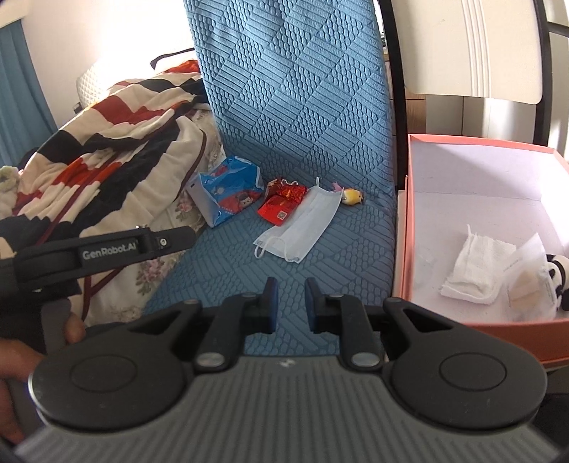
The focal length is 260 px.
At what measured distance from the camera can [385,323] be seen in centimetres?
8.2

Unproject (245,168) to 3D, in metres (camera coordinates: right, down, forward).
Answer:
(-0.086, -0.113, 0.510)

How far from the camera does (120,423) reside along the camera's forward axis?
0.031 meters

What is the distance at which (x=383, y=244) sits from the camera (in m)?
0.374

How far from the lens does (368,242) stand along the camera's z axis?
384mm

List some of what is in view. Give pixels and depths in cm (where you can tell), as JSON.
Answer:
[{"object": "white cloth", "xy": [477, 264], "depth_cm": 28.3}, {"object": "red packet", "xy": [281, 207], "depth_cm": 48.0}, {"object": "small yellow plush toy", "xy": [352, 197], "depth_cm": 44.7}, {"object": "pale blue face mask", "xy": [302, 228], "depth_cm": 43.1}, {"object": "blue tissue pack", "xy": [226, 194], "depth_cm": 50.0}, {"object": "pink box", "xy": [402, 249]}]

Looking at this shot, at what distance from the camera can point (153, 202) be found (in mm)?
412

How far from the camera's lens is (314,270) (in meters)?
0.368

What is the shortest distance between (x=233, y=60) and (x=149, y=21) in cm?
127.3

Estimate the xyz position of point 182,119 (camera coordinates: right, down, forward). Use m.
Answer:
(-0.241, -0.240, 0.524)

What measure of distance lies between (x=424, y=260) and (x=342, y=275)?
0.119 m

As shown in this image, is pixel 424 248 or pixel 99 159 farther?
pixel 99 159

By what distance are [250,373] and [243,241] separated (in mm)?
407

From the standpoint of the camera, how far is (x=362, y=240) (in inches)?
15.41

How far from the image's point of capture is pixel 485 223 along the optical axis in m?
0.340

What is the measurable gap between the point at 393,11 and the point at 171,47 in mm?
1269

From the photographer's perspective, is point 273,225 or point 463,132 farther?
point 463,132
